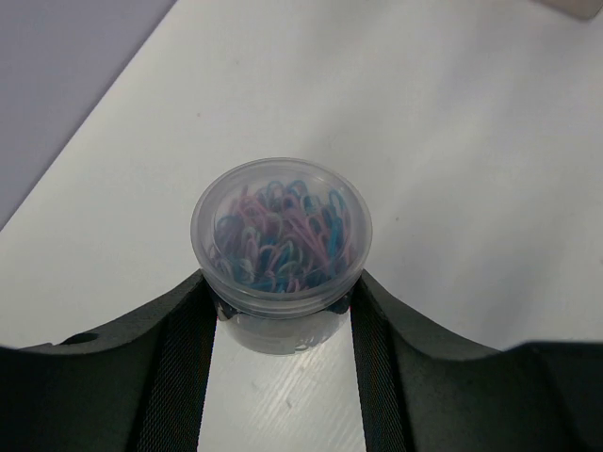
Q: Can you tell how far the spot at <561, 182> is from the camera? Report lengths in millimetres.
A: 345 mm
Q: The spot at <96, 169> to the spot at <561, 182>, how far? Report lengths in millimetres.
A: 518 mm
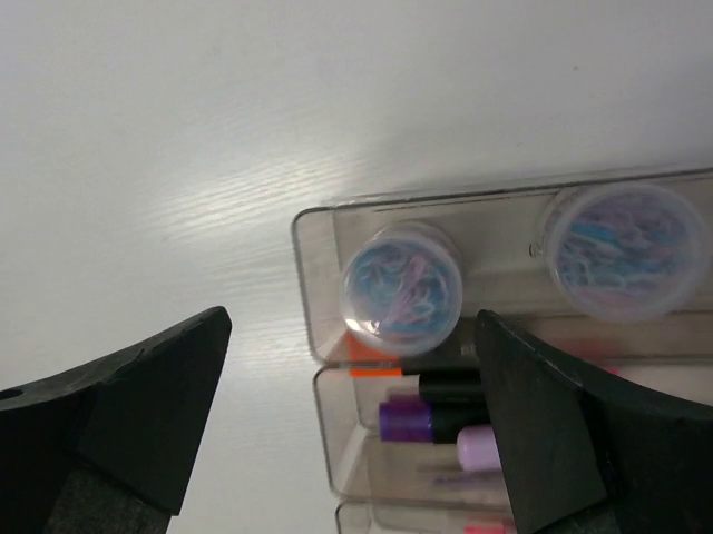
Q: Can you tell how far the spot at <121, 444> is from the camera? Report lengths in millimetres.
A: 87 mm
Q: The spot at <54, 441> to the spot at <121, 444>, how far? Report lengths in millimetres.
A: 21 mm
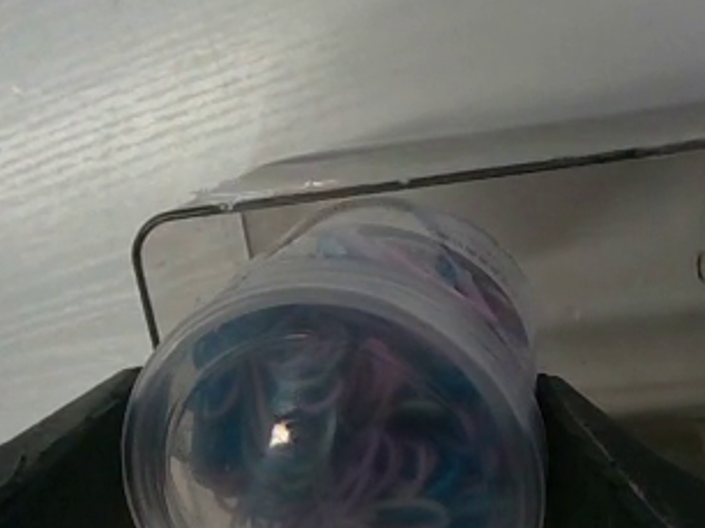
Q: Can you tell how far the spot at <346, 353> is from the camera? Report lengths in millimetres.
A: 124 mm
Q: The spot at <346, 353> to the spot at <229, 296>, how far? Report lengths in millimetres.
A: 19 mm
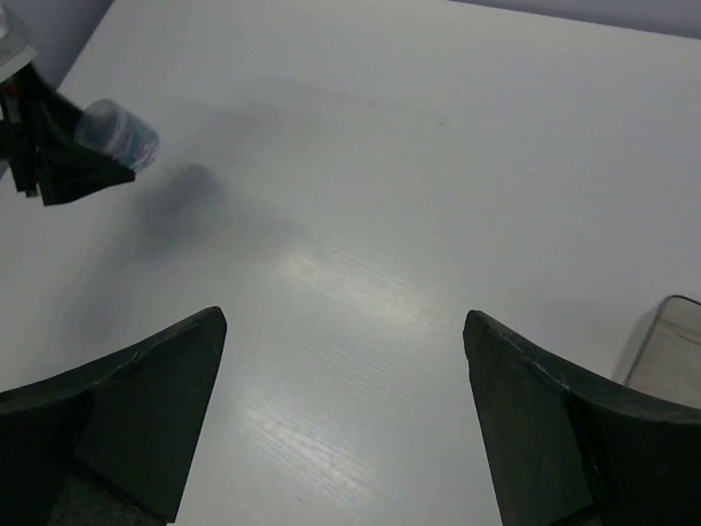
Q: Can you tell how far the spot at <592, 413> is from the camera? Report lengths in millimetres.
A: 66 mm
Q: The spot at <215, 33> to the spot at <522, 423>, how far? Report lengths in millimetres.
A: 647 mm
